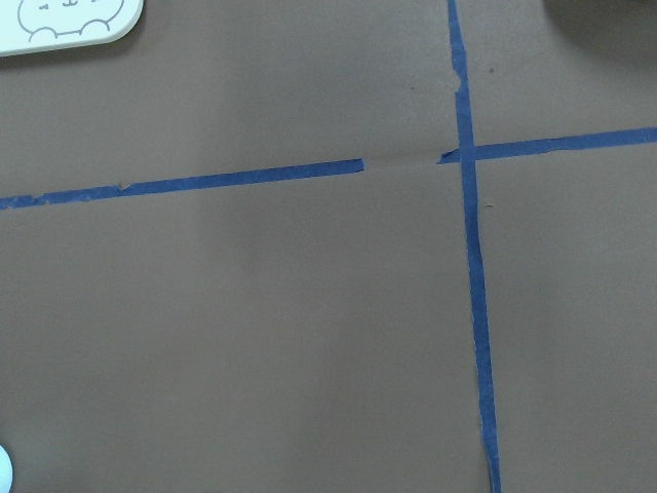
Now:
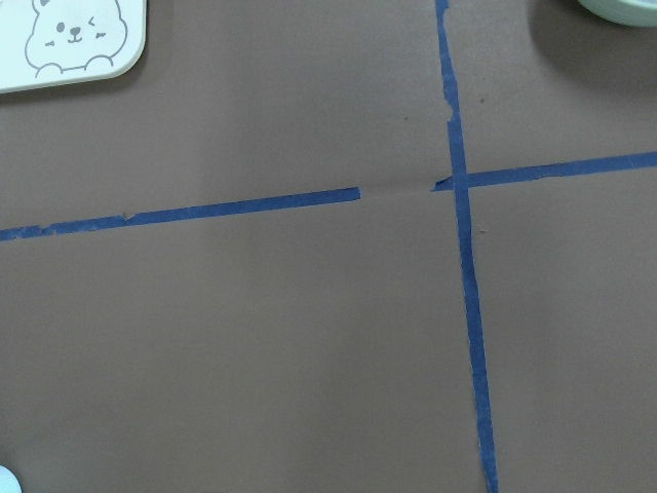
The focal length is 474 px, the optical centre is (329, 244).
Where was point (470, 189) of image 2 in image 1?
[477, 162]
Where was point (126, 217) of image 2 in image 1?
[122, 187]
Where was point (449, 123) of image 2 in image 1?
[456, 94]
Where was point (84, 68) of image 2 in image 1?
[79, 32]
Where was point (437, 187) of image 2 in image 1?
[444, 159]
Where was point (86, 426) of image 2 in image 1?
[79, 400]
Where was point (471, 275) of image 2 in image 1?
[476, 250]
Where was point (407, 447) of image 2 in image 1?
[407, 424]
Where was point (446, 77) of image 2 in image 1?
[454, 46]
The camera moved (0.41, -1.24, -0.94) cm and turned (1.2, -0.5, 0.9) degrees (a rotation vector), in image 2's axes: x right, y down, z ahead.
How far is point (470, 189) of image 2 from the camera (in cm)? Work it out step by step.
In image 1: (477, 162)
Lens distortion: small
With the camera's turn undone = (477, 162) rotated by (-1.2, 0.5, -0.9) degrees = (480, 170)
Disparity in y = 170 - 189 = -19 px
Pixels from centre = 170 - 244 = -74 px
Depth = (focal length * move down - pixels from centre * move ahead) / disparity = (474 * (-1.24) - (-74) * (-0.94)) / (-19) = (-587.76 - 69.56) / (-19) = -657.32 / (-19) = 34.6 cm
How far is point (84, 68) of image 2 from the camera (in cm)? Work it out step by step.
In image 1: (79, 32)
Lens distortion: small
With the camera's turn undone = (79, 32) rotated by (-1.2, 0.5, -0.9) degrees = (83, 49)
Disparity in y = 49 - 68 = -19 px
Pixels from centre = 49 - 244 = -195 px
Depth = (focal length * move down - pixels from centre * move ahead) / disparity = (474 * (-1.24) - (-195) * (-0.94)) / (-19) = (-587.76 - 183.3) / (-19) = -771.06 / (-19) = 40.6 cm
